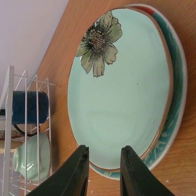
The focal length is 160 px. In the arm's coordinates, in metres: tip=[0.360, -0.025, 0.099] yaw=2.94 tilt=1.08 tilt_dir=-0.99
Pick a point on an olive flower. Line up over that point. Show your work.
Olive flower: pixel (97, 41)
Where the gripper would land: (168, 144)
Offset right in the image ≈ -0.101 m
Offset up in the image ≈ 0.141 m
Image right, in the arm's axes = (cos(yaw), sin(yaw)) = (cos(2.94), sin(2.94)) = (-0.980, 0.200)
Image up, in the arm's axes = (-sin(yaw), cos(yaw)) = (-0.200, -0.980)
Move = offset right · image right + offset up · image up = -0.101 · (-0.980, 0.200) + 0.141 · (-0.200, -0.980) = (0.071, -0.158) m
Target = tip + move = (0.360, -0.025) + (0.071, -0.158) = (0.431, -0.183) m
Distance to move = √(0.071² + (-0.158)²) = 0.173 m
Lined up before the move (within 0.02 m)? 0.173 ≥ 0.02, so no
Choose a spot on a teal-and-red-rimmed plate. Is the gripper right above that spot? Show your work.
Teal-and-red-rimmed plate: pixel (176, 77)
Where the gripper would land: (168, 144)
Offset right in the image ≈ 0.013 m
Offset up in the image ≈ 0.055 m
Image right, in the arm's axes = (cos(yaw), sin(yaw)) = (cos(2.94), sin(2.94)) = (-0.980, 0.200)
Image up, in the arm's axes = (-sin(yaw), cos(yaw)) = (-0.200, -0.980)
Move = offset right · image right + offset up · image up = 0.013 · (-0.980, 0.200) + 0.055 · (-0.200, -0.980) = (-0.024, -0.051) m
Target = tip + move = (0.360, -0.025) + (-0.024, -0.051) = (0.336, -0.076) m
Distance to move = √((-0.024)² + (-0.051)²) = 0.056 m
Lined up (within 0.02 m)? 0.056 ≥ 0.02, so no
